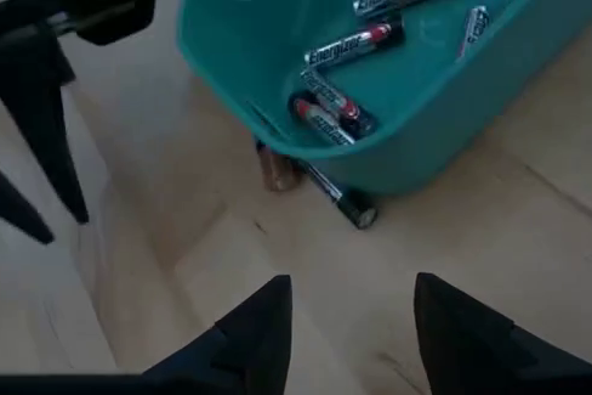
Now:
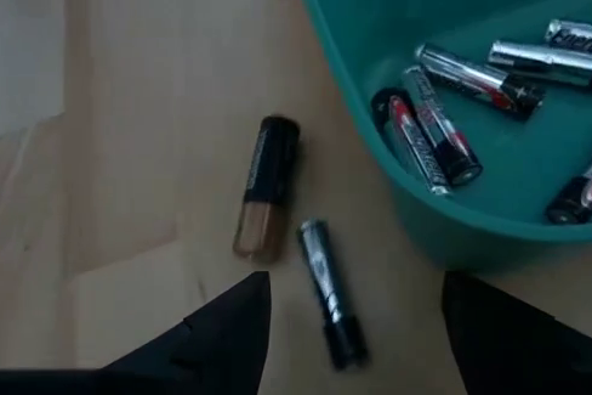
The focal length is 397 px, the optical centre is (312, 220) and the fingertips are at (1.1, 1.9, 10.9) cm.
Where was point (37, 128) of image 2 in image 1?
[102, 194]
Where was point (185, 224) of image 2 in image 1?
[225, 197]
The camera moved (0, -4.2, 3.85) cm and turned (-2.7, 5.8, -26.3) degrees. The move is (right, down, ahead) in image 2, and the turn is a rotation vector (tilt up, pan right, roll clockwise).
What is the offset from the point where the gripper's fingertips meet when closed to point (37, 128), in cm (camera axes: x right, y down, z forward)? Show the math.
In image 1: (102, 194)
Lens distortion: small
With the camera's turn undone = (102, 194) rotated by (2.7, -5.8, 26.3) degrees = (87, 67)
Shift in y = 67 - 128 = -61 px
Pixels from centre = 67 - 220 = -153 px
Depth = (focal length × move down - pixels from centre × move ahead) / shift = (397 × (-4.2) - (-153) × 3.85) / (-61) = (-1667.4 - (-589.05)) / (-61) = -1078.35 / (-61) = 17.7 cm
Right of the camera ≈ -12.5 cm
Down from the camera ≈ -4.2 cm
From the fingertips = (right, down, depth) - fingertips = (-12.5, -4.2, 17.7) - (1.1, 1.9, 10.9) = (-13.6, -6.1, 6.8) cm
Would closing now pinch that exact spot? no
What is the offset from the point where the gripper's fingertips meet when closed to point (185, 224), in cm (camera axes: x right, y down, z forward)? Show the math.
In image 1: (225, 197)
Lens distortion: small
With the camera's turn undone = (225, 197) rotated by (2.7, -5.8, 26.3) degrees = (207, 131)
Shift in y = 131 - 224 = -93 px
Pixels from centre = 131 - 220 = -89 px
Depth = (focal length × move down - pixels from centre × move ahead) / shift = (397 × (-4.2) - (-89) × 3.85) / (-93) = (-1667.4 - (-342.65)) / (-93) = -1324.75 / (-93) = 14.2 cm
Right of the camera = (x - centre x) × depth / focal length = (185 - 312) × 14.2 / 397 = -4.5 cm
Down from the camera = (y - centre y) × depth / focal length = (224 - 220) × 14.2 / 397 = 0.1 cm
From the fingertips = (right, down, depth) - fingertips = (-4.5, 0.1, 14.2) - (1.1, 1.9, 10.9) = (-5.6, -1.8, 3.3) cm
Would closing now pinch that exact spot? no
